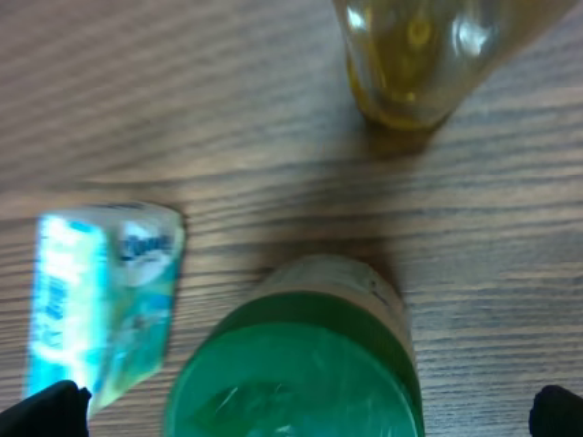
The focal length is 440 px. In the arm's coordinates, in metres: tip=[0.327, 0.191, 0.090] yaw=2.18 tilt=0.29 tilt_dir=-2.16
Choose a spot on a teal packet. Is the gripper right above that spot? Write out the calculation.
Teal packet: at (108, 245)
Spot straight below the gripper: (324, 387)
Offset right in the picture: about -0.073 m
Offset up in the picture: about 0.027 m
Picture right, in the arm's axes = (cos(yaw), sin(yaw)) = (cos(2.18), sin(2.18)) = (-0.572, 0.820)
Picture up, in the arm's axes = (-sin(yaw), cos(yaw)) = (-0.820, -0.572)
Move = offset right * picture right + offset up * picture up = -0.073 * (-0.572, 0.820) + 0.027 * (-0.820, -0.572) = (0.020, -0.075) m
Goal = tip + move = (0.327, 0.191) + (0.020, -0.075) = (0.347, 0.116) m
Length of the move = sqrt(0.020^2 + (-0.075)^2) = 0.078 m
Lined up (within 0.02 m)? 0.078 >= 0.02, so no
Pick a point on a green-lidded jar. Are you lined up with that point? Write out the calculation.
Green-lidded jar: at (292, 417)
Spot straight below the gripper: (324, 387)
Offset right in the picture: about -0.008 m
Offset up in the picture: about -0.008 m
Picture right, in the arm's axes = (cos(yaw), sin(yaw)) = (cos(2.18), sin(2.18)) = (-0.572, 0.820)
Picture up, in the arm's axes = (-sin(yaw), cos(yaw)) = (-0.820, -0.572)
Move = offset right * picture right + offset up * picture up = -0.008 * (-0.572, 0.820) + (-0.008) * (-0.820, -0.572) = (0.011, -0.002) m
Goal = tip + move = (0.327, 0.191) + (0.011, -0.002) = (0.338, 0.189) m
Length of the move = sqrt(0.011^2 + (-0.002)^2) = 0.011 m
Lined up (within 0.02 m)? 0.011 < 0.02, so yes
